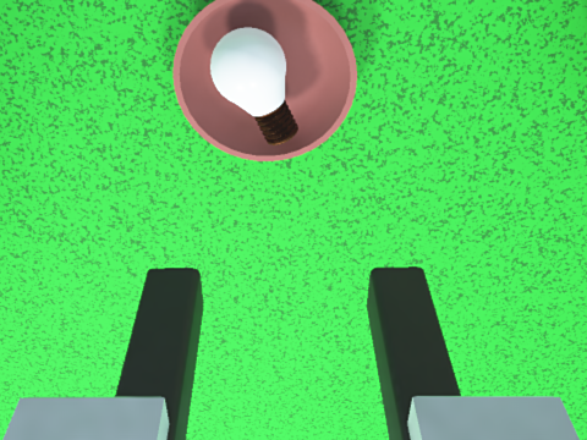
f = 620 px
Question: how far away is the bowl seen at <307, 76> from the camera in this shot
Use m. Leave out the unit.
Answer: 0.295

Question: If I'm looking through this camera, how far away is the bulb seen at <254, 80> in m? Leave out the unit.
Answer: 0.258

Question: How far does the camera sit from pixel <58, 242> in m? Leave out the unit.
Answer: 0.358

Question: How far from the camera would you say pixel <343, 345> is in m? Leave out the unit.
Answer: 0.410

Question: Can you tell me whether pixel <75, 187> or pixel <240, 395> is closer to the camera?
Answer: pixel <75, 187>

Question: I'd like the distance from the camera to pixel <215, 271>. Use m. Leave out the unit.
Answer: 0.372

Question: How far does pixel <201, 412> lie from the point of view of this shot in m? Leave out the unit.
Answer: 0.452

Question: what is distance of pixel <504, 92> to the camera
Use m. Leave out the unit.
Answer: 0.305

